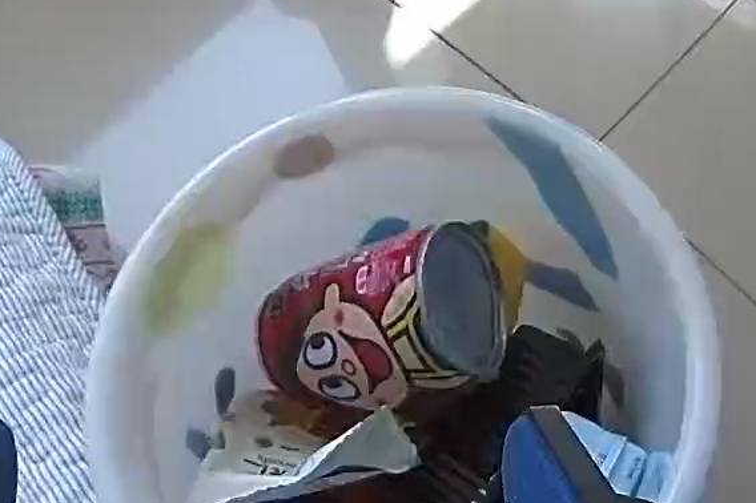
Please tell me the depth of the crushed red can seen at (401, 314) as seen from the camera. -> 9.9 inches
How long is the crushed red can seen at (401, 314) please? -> 3.5 inches
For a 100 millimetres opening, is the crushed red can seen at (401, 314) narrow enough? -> yep
